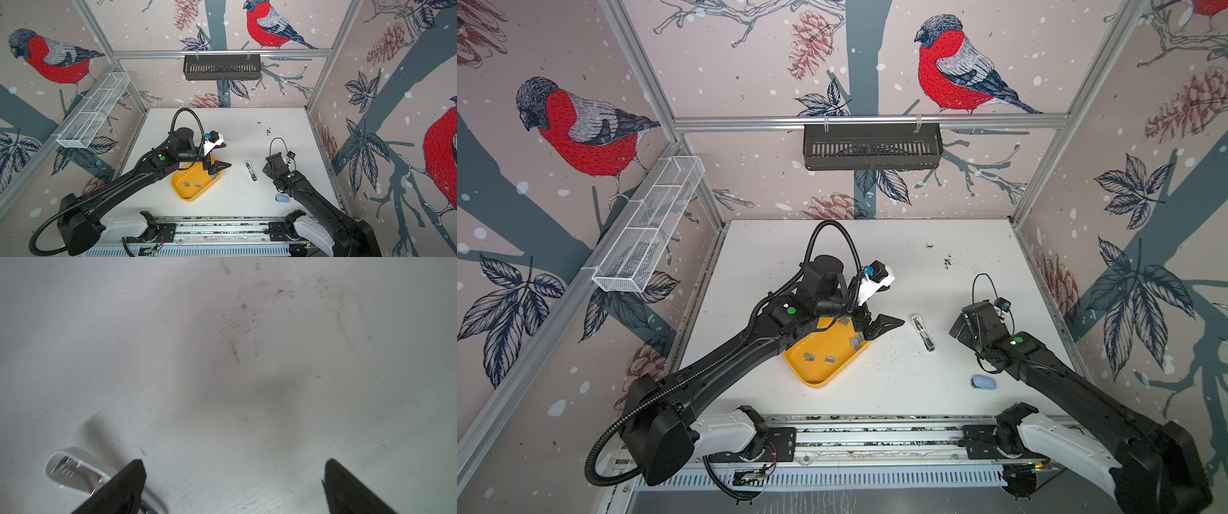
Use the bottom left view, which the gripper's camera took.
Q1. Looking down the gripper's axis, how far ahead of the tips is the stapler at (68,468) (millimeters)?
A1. 42 mm

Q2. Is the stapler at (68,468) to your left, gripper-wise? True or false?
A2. true

